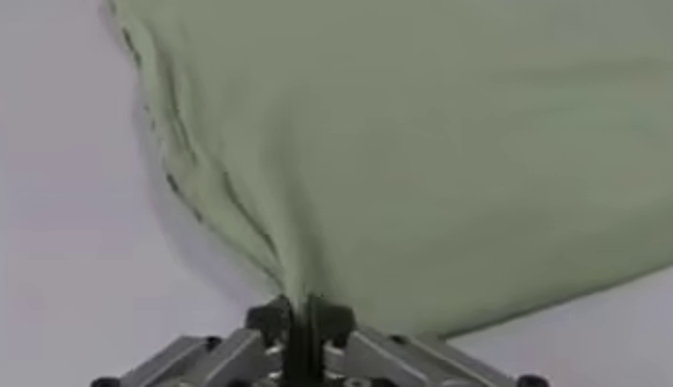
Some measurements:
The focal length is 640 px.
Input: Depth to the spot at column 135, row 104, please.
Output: Estimated at 33.8cm.
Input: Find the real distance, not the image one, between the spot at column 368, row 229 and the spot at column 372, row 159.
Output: I'd say 4.5cm.
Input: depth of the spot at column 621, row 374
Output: 22.6cm from the camera.
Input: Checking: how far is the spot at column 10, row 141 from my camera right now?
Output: It's roughly 30.8cm from the lens.
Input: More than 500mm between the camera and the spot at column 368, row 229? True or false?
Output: False
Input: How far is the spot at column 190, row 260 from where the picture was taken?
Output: It's 25.5cm away.
